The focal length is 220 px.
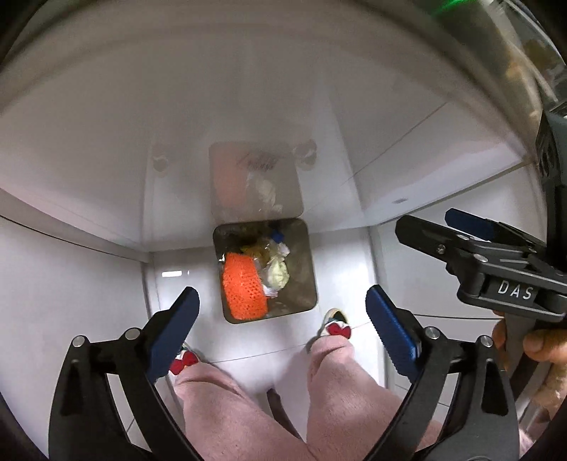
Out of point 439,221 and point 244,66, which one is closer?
point 244,66

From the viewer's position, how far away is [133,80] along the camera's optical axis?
0.067 metres

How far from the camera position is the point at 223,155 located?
0.172 m

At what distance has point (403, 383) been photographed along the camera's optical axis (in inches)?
27.31

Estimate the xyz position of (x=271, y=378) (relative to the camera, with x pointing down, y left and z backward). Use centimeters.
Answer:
(56.1, 4.6, -68.3)

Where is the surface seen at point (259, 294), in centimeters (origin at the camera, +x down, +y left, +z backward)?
(13.1, 5.0, -42.6)

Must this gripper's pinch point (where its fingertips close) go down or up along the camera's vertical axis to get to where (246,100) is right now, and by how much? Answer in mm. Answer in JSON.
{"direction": "up", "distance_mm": 109}

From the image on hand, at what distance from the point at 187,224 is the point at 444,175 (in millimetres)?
475

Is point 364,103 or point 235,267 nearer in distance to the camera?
point 364,103

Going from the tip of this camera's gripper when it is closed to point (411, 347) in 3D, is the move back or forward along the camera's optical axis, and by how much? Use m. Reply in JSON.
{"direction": "back", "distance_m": 0.065}

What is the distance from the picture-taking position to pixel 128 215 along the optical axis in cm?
26.1

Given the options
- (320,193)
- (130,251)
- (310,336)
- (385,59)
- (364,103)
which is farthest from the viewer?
(310,336)

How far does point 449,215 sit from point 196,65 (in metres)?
0.237

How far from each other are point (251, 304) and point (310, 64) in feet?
1.314

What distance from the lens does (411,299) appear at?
2.260 ft

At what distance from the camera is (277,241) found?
1.608ft

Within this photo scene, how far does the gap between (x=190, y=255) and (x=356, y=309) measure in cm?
68.3

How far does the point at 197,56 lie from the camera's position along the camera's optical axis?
0.224 feet

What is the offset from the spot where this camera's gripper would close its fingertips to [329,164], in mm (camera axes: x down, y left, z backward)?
(-104, -48, -93)

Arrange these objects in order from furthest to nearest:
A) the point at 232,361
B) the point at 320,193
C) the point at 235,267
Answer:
the point at 232,361 → the point at 235,267 → the point at 320,193

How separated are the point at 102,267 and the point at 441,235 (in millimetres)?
534

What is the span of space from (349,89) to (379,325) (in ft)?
0.433

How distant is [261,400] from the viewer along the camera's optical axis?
0.649 metres

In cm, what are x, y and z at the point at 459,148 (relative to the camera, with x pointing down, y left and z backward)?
(-10.2, -22.2, -19.5)

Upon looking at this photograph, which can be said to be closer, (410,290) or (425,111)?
(425,111)

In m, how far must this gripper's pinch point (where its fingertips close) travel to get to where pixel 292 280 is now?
0.352

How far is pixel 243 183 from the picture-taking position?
0.239 meters
